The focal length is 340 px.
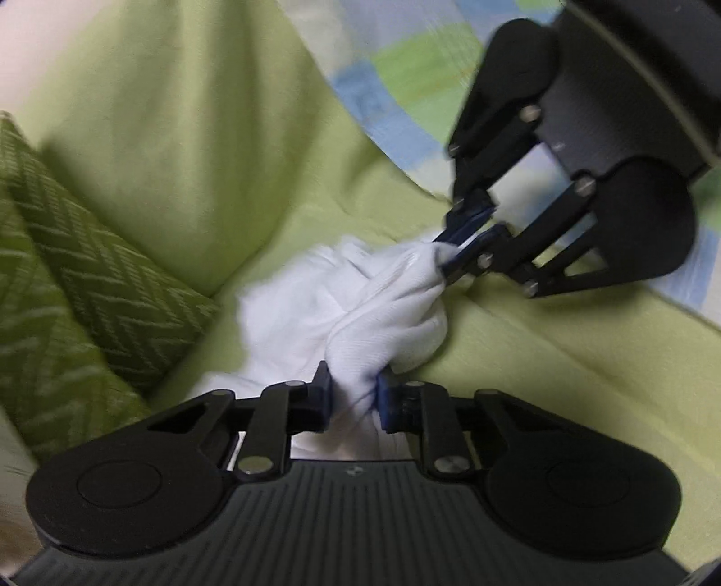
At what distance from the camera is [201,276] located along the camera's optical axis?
1.408 ft

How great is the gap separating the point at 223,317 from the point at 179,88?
303 mm

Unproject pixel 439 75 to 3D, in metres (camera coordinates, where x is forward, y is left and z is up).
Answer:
(0.312, -0.092, 0.245)

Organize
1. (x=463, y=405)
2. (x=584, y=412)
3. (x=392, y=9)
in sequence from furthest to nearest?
(x=392, y=9), (x=584, y=412), (x=463, y=405)

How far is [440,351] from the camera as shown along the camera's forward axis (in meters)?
0.216

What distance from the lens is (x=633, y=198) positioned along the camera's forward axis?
98 millimetres

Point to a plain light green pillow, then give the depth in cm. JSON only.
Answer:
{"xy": [180, 135], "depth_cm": 35.1}

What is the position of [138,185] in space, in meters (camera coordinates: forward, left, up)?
(0.346, 0.277, 0.139)

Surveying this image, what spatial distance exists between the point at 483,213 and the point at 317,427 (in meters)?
0.141

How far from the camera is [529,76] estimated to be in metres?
0.115

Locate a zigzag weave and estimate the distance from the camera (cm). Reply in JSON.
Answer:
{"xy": [90, 280], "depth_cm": 28.7}

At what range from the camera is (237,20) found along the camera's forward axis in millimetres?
320

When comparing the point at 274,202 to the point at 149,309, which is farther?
the point at 274,202

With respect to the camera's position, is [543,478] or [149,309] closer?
[543,478]

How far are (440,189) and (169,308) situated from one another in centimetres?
32.7

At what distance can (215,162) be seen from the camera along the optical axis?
385mm

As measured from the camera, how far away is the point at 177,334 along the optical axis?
0.363 m

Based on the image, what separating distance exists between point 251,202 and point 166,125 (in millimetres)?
163

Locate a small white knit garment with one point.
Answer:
[383,311]

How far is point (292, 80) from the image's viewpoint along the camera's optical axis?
1.266 feet
